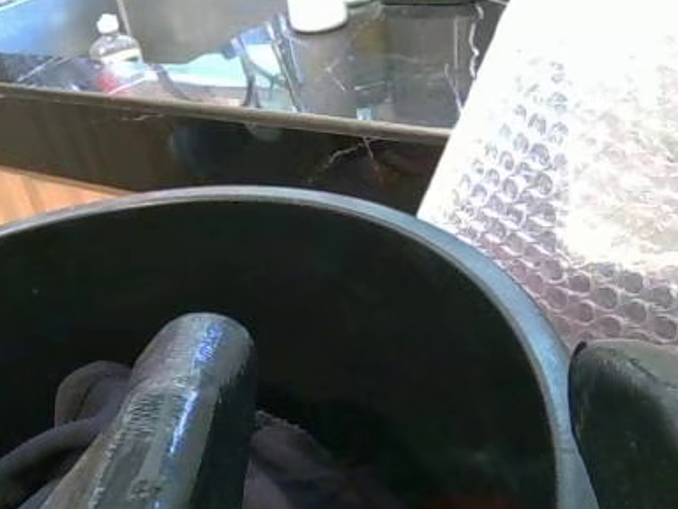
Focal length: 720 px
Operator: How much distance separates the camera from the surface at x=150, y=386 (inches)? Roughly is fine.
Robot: 3
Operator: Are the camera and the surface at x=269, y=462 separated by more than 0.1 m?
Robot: yes
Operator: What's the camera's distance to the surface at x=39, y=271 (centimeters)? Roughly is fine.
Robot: 29
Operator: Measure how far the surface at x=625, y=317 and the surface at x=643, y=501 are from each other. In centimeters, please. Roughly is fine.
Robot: 15
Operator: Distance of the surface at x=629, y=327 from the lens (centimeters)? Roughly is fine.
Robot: 22
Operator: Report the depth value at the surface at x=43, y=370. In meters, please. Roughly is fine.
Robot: 0.30
